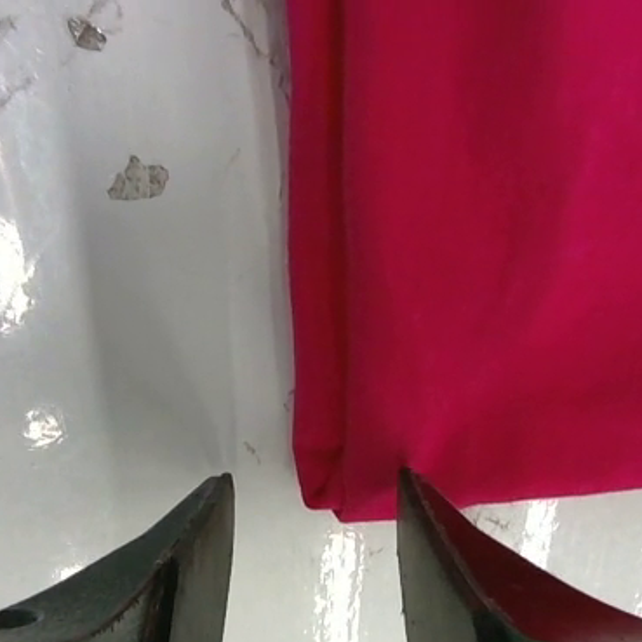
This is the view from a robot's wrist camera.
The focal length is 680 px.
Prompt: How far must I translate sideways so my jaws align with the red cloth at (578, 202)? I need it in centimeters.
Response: 5.2cm to the right

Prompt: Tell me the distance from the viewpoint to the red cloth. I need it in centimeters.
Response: 13.2cm

